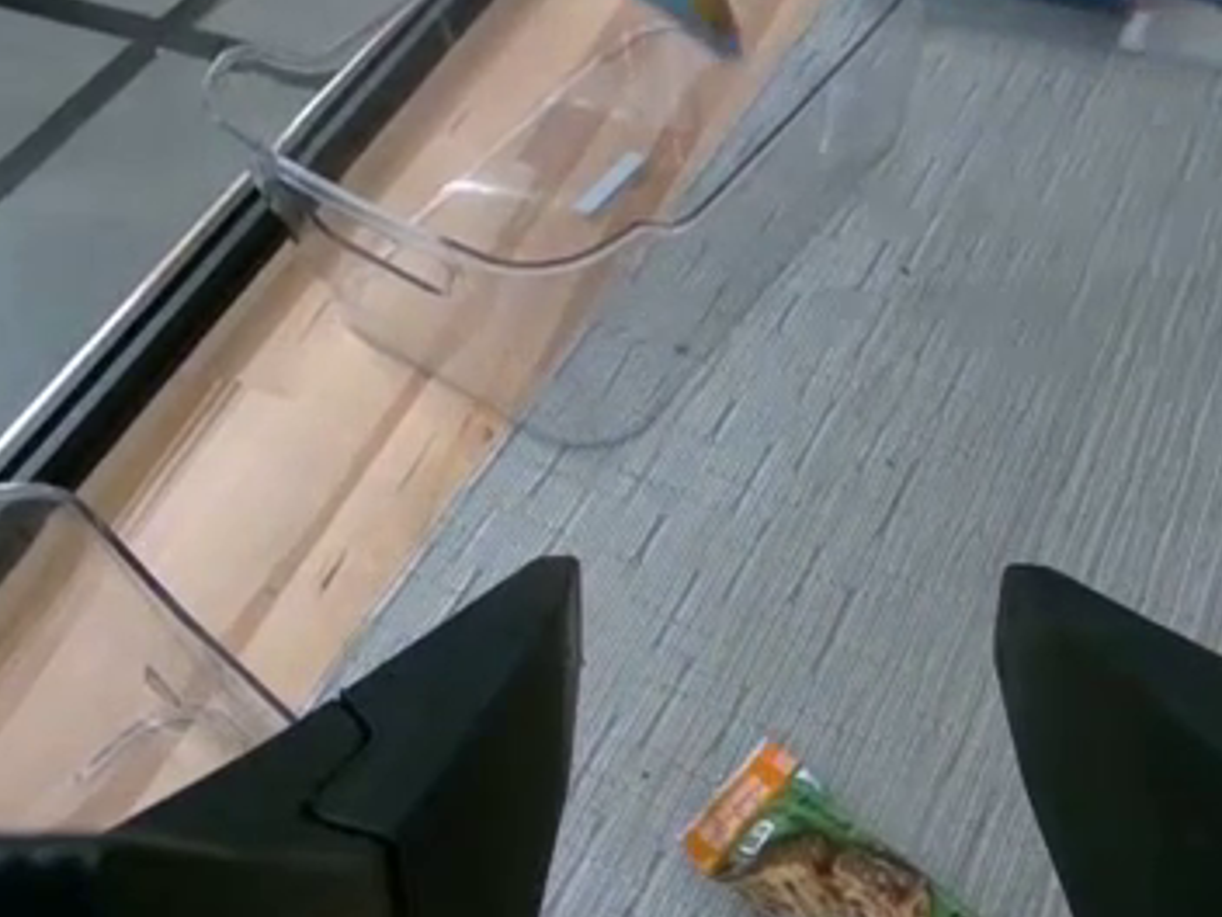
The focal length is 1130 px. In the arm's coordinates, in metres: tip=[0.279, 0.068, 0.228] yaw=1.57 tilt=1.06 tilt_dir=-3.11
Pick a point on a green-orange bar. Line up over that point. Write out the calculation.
Green-orange bar: at (893, 911)
Spot straight below the gripper: below the image
Offset right in the image ≈ 0.027 m
Offset up in the image ≈ 0.038 m
Image right, in the arm's axes = (cos(yaw), sin(yaw)) = (cos(1.57), sin(1.57)) = (0.001, 1.000)
Image up, in the arm's axes = (-sin(yaw), cos(yaw)) = (-1.000, 0.001)
Move = offset right * image right + offset up * image up = 0.027 * (0.001, 1.000) + 0.038 * (-1.000, 0.001) = (-0.038, 0.027) m
Goal = tip + move = (0.279, 0.068) + (-0.038, 0.027) = (0.241, 0.095) m
Length of the move = sqrt((-0.038)^2 + 0.027^2) = 0.047 m
Lined up before moving (within 0.02 m)? 0.047 >= 0.02, so no
